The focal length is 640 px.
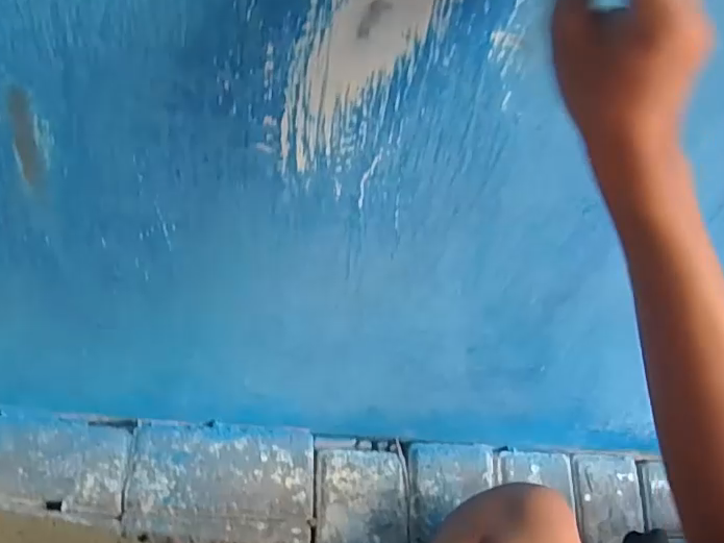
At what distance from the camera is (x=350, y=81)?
38.4 cm

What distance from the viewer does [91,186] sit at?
0.435 m

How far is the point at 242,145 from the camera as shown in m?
0.417

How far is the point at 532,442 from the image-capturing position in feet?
2.482

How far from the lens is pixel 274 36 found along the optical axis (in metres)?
0.357

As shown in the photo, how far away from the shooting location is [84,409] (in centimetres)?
69.3

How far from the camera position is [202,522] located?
636mm

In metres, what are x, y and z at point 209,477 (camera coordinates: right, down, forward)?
(-0.168, 0.228, 0.669)

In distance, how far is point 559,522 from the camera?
558mm

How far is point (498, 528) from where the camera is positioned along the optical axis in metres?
0.562

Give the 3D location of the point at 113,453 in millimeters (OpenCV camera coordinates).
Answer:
(-283, 203, 668)
